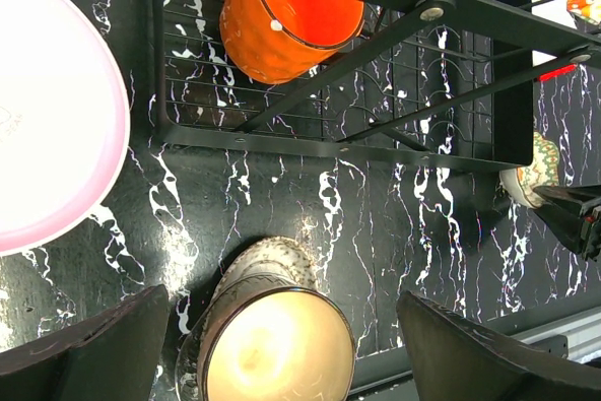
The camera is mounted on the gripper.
distance from camera to the orange cup at column 274, row 40 (centimeters)? Format: JSON
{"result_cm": 27.4}
distance from camera to the pink plate at column 47, row 107 (centimeters)? Format: JSON
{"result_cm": 28.5}
What lateral correction lines the TCP up with the pink plate at column 47, row 107 (centimeters)? Format: JSON Count right as positive.
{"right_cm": -17.6}
side-to-side offset of the orange cup at column 274, row 40 from fingertips
(in centimeters) Format: JSON Use signs: + is right.
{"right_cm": -1.1}
